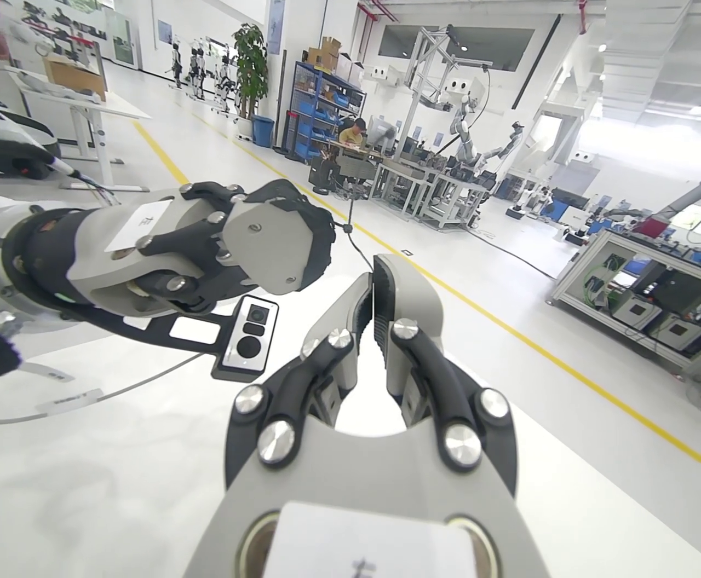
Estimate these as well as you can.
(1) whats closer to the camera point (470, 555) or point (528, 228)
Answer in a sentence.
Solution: It's point (470, 555).
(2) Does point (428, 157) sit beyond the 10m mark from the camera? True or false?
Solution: False
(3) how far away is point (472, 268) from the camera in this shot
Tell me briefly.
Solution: Approximately 2.96m.
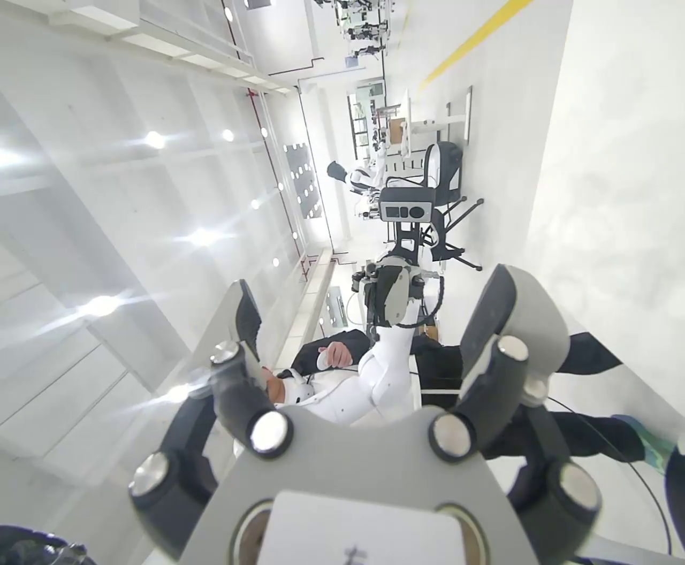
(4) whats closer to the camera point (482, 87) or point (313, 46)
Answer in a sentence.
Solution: It's point (482, 87).
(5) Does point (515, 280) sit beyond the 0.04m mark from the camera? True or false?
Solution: True
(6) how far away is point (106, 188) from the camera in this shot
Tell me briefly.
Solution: Approximately 2.77m.
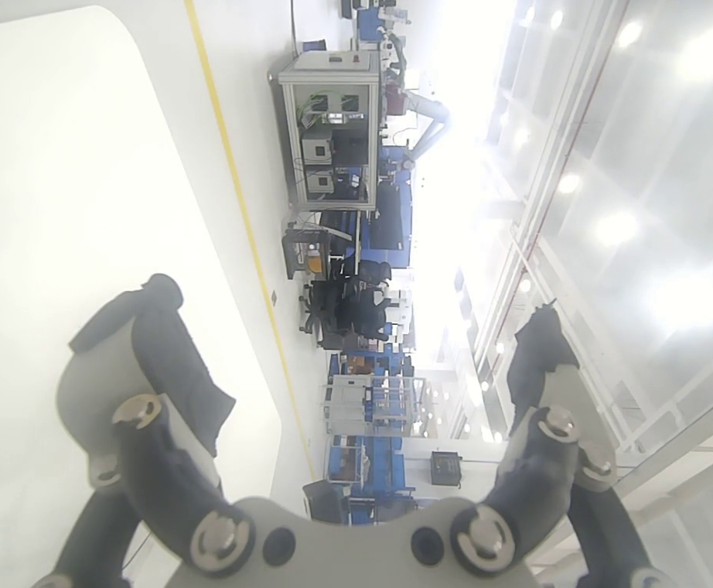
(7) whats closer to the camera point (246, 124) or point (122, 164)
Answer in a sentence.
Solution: It's point (122, 164).
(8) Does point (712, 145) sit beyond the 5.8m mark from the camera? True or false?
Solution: False
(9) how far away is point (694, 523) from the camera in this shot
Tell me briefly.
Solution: Approximately 3.50m.
